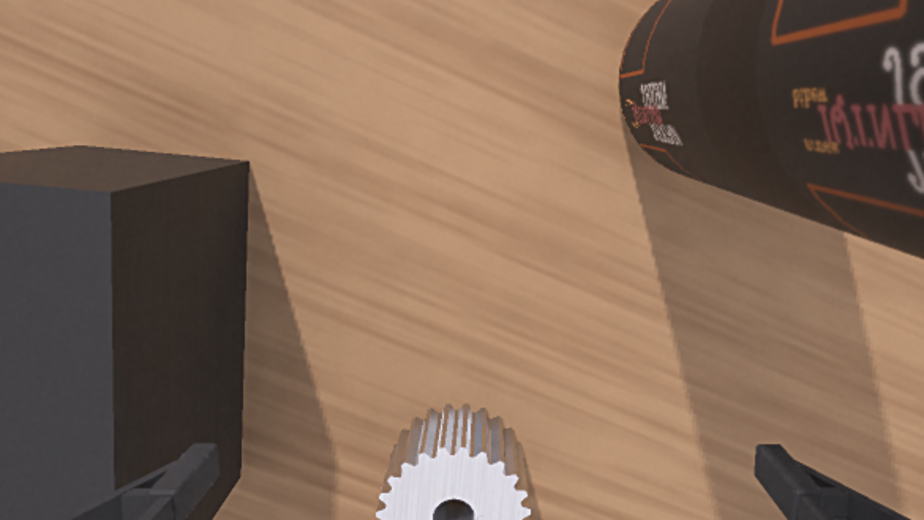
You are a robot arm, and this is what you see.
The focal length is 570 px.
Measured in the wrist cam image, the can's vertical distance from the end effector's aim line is 2.8 inches up.
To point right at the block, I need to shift 2.7 inches to the left and 1.1 inches up.
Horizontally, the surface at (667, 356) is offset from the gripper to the right.
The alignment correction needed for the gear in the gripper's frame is 0.4 inches to the left and 1.0 inches down.
